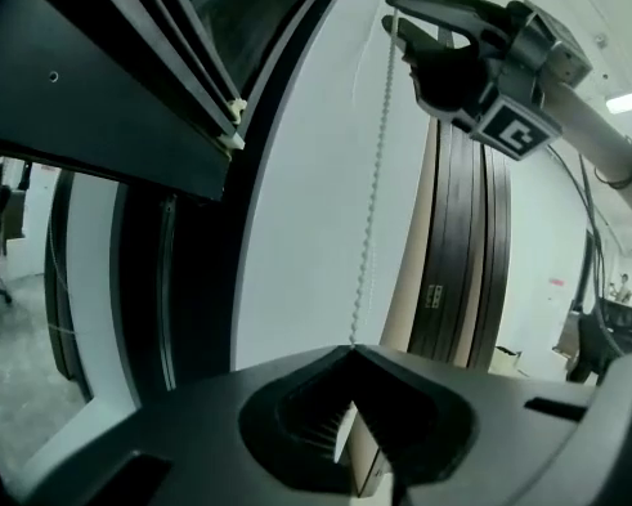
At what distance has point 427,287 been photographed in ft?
1.347

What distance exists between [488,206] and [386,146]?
48.1 cm

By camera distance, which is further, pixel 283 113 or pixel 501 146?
pixel 283 113

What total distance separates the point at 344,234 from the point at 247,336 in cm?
23.5

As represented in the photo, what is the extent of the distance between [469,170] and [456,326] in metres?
0.492

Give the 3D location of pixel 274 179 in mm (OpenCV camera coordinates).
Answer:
(-65, -112, 289)

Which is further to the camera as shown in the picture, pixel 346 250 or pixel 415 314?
pixel 415 314

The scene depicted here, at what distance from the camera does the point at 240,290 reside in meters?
0.300

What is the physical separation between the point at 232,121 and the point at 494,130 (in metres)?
0.276

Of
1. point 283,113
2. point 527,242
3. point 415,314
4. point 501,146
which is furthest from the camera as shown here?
point 527,242

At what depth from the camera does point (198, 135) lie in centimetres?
17.6

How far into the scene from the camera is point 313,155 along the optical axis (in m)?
0.285

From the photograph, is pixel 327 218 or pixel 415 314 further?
pixel 415 314

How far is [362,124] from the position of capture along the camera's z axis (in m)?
0.279

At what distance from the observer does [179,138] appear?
0.498 ft

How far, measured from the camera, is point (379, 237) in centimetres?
30.2

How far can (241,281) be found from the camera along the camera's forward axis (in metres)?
0.300

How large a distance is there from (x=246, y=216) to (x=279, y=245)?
0.065 meters

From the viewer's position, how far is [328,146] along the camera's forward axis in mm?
284

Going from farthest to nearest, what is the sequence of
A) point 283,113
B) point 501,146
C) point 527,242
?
point 527,242, point 283,113, point 501,146

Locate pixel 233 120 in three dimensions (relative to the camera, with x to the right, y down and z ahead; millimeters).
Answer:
(-106, -160, 207)

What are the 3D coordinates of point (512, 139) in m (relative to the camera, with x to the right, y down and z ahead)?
(0.152, -0.091, 0.092)

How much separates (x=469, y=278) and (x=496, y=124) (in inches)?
22.07
